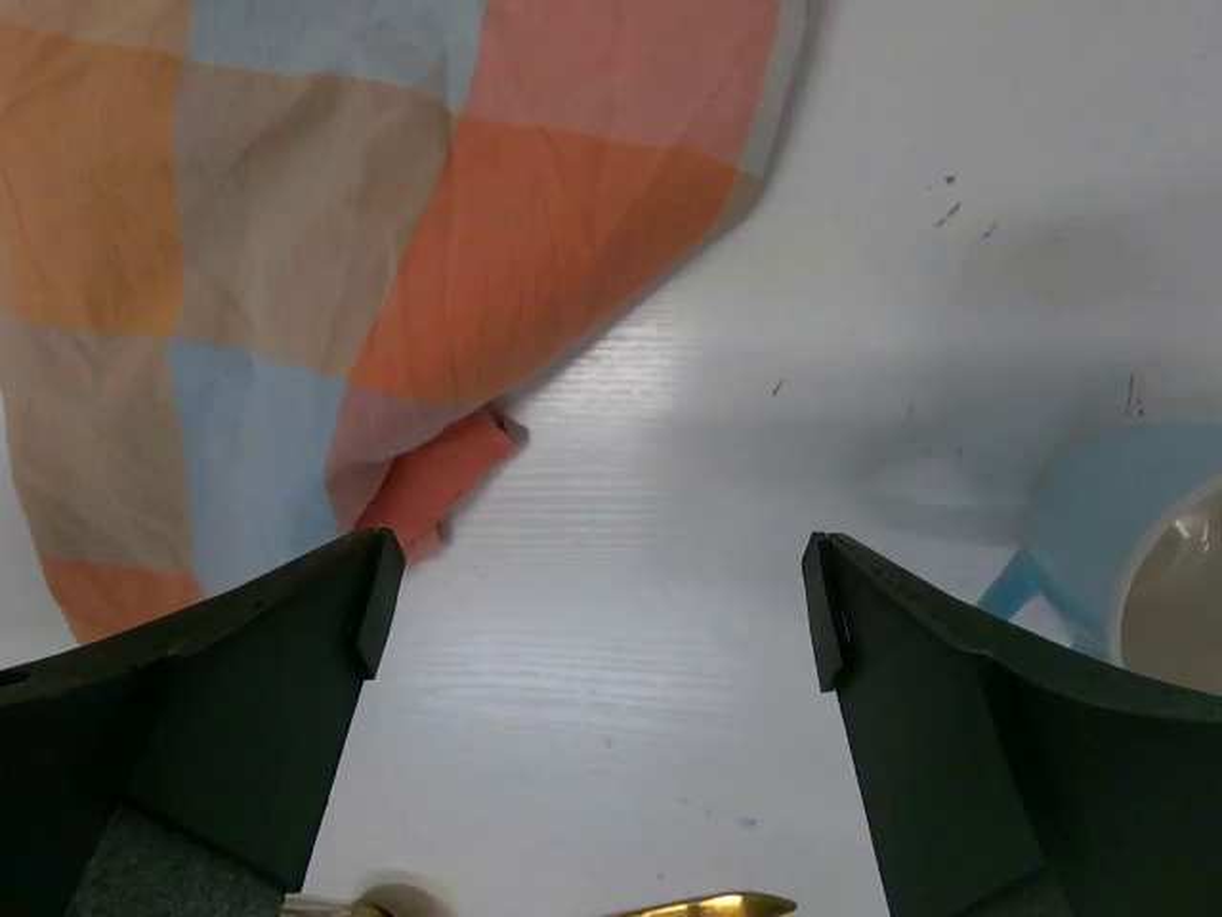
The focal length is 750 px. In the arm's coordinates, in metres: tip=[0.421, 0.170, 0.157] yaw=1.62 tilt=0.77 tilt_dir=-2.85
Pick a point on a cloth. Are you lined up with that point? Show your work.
Cloth: pixel (302, 228)
Spot straight below the gripper: (698, 461)
Error right in the image ≈ -0.137 m
Error up in the image ≈ 0.085 m
Image right, in the arm's axes = (cos(yaw), sin(yaw)) = (cos(1.62), sin(1.62)) = (-0.049, 0.999)
Image up, in the arm's axes = (-sin(yaw), cos(yaw)) = (-0.999, -0.049)
Move = error right · image right + error up · image up = -0.137 · (-0.049, 0.999) + 0.085 · (-0.999, -0.049) = (-0.078, -0.141) m
Target = tip + move = (0.421, 0.170) + (-0.078, -0.141) = (0.343, 0.029) m
Distance to move = √((-0.078)² + (-0.141)²) = 0.161 m
Lined up (within 0.02 m)? 0.161 ≥ 0.02, so no
